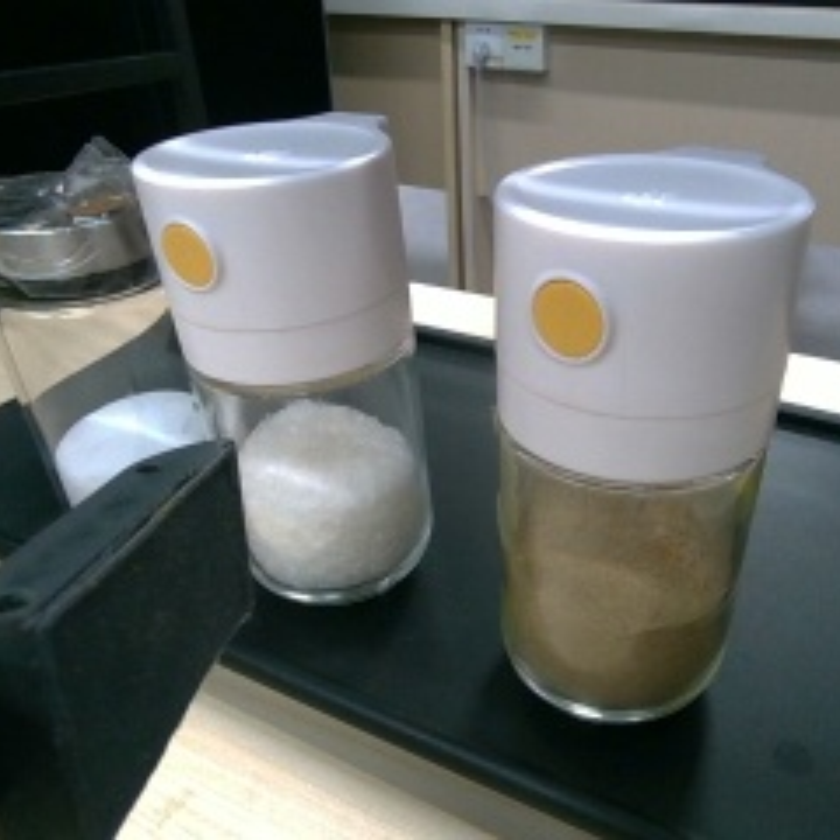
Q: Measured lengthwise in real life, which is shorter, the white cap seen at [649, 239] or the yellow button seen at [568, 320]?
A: yellow button
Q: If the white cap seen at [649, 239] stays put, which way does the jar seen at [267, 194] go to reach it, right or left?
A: right
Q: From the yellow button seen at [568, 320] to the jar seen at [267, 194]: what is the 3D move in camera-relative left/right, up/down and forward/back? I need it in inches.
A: left by 2.4, then up by 1.2, then forward by 1.0
